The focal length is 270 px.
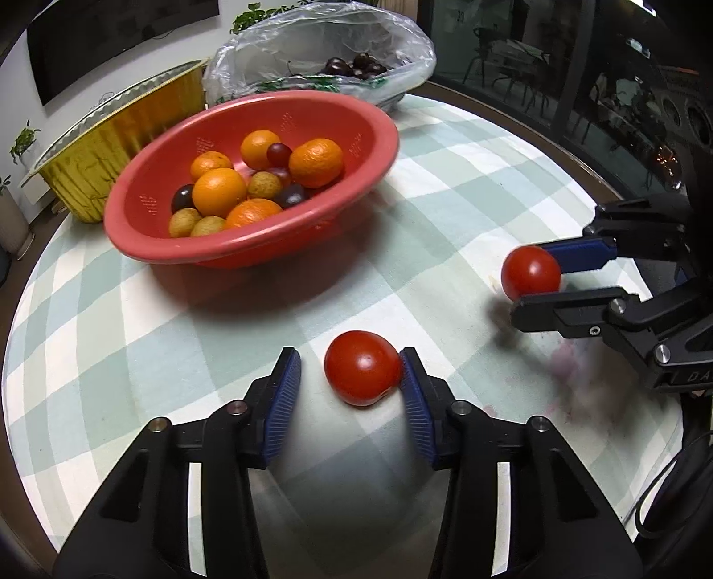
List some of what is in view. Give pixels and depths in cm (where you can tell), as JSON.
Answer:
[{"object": "red colander bowl", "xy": [147, 242], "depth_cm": 9.7}, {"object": "gold foil tray", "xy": [106, 138]}]

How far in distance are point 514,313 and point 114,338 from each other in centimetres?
22.3

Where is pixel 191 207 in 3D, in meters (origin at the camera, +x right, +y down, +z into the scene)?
(-0.107, -0.053, 0.161)

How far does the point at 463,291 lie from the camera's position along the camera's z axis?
14.9 cm

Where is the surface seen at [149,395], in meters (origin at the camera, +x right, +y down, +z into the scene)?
(-0.107, 0.059, 0.111)

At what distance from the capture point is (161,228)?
155 millimetres

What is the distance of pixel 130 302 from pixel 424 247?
197 mm

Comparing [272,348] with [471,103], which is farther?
[471,103]

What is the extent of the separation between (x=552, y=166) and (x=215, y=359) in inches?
15.54

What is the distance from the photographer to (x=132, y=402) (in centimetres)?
10.7

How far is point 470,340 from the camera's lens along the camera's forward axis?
0.133 m

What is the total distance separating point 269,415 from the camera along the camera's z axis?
0.078 meters

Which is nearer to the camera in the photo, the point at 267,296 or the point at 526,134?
the point at 267,296

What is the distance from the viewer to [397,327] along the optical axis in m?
0.138

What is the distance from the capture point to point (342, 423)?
11.1 centimetres

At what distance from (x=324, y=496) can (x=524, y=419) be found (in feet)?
0.339

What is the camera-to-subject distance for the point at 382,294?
148 mm

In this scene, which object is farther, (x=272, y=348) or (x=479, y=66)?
(x=479, y=66)
